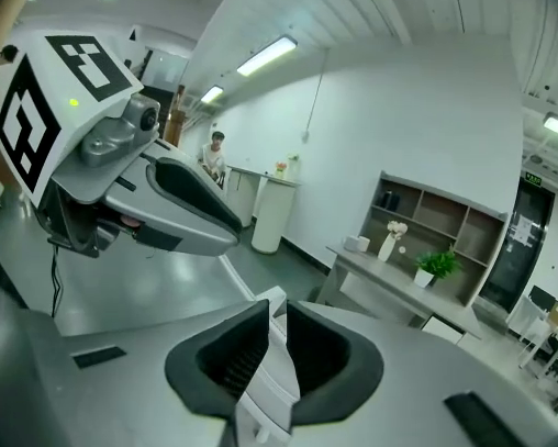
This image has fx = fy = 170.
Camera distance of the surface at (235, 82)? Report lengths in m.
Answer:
2.946 m
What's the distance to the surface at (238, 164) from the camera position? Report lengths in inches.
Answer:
115.9 in
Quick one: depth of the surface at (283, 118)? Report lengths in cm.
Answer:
209.8 cm
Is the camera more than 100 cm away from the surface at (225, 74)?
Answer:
yes
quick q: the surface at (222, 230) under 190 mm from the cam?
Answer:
yes
